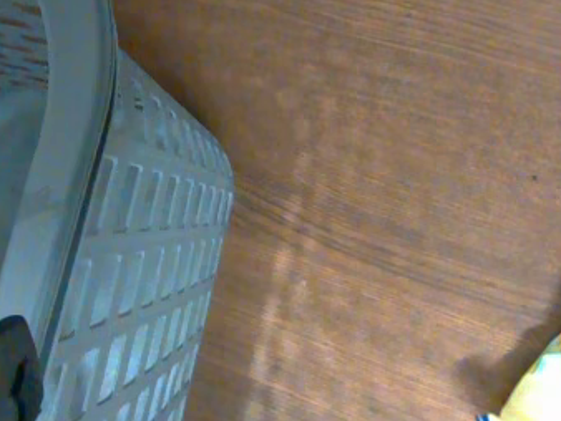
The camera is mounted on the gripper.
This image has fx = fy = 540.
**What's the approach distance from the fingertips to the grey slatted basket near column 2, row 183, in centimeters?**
30.2 centimetres

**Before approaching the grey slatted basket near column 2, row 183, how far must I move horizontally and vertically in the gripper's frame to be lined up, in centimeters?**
24.2 centimetres to the left / 13.7 centimetres down

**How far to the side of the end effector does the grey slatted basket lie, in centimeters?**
24.2 centimetres to the left

